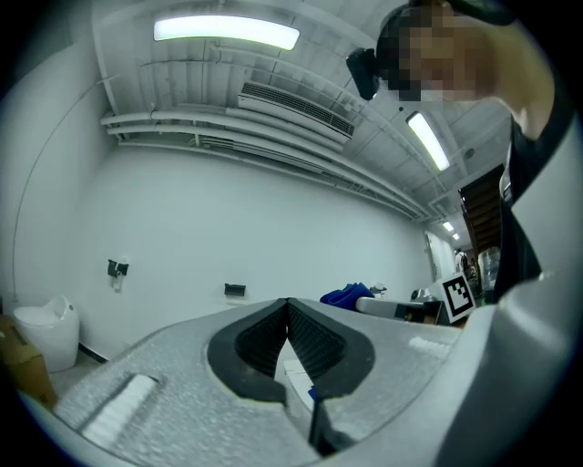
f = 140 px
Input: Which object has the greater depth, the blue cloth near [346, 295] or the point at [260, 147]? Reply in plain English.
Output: Of the blue cloth near [346, 295] and the point at [260, 147], the more distant from the viewpoint is the point at [260, 147].
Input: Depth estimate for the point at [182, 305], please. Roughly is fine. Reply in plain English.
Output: From the viewpoint of this photo, the point at [182, 305] is 0.9 metres away.
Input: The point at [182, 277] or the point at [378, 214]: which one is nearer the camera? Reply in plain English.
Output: For the point at [182, 277] versus the point at [378, 214], closer to the camera is the point at [182, 277].
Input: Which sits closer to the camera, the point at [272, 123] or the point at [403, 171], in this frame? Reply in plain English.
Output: Measured from the camera, the closer of the point at [272, 123] and the point at [403, 171] is the point at [272, 123].
